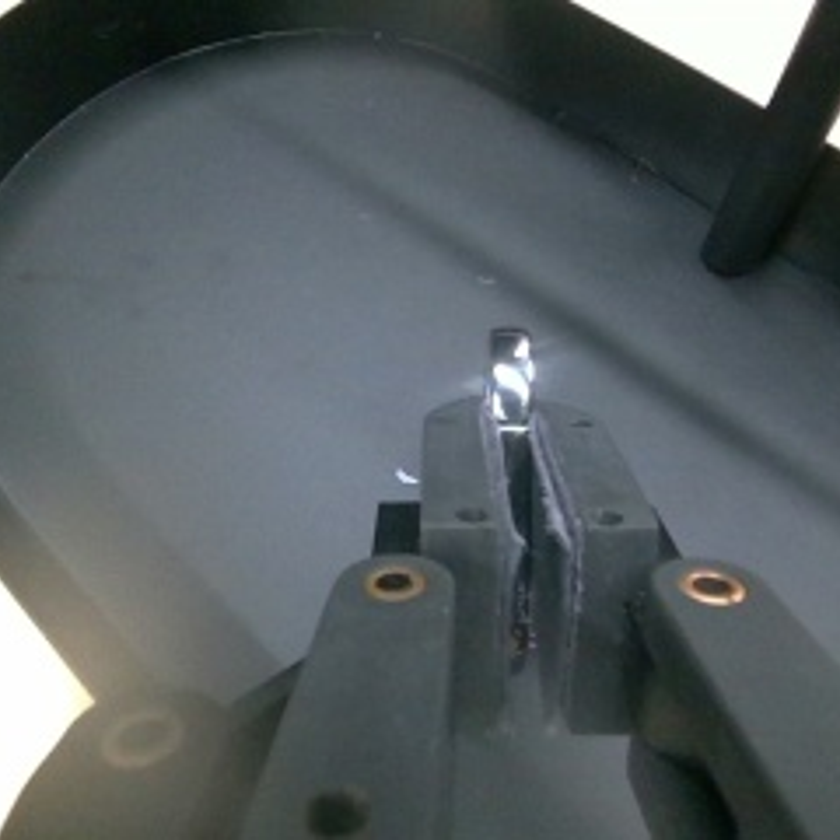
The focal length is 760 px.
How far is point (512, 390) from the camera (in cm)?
11.0
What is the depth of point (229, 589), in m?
0.14
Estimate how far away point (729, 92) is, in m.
0.15
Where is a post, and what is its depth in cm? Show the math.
Position in the image: (792, 141)
Opposite edges: (764, 115), (823, 145)
Span in the image = √((823 − 764)² + (145 − 115)²) = 66 px
True span ≈ 1.2 cm
Depth = focal length × true span / span in the image = 760 × 1.2 / 66 = 13.8 cm
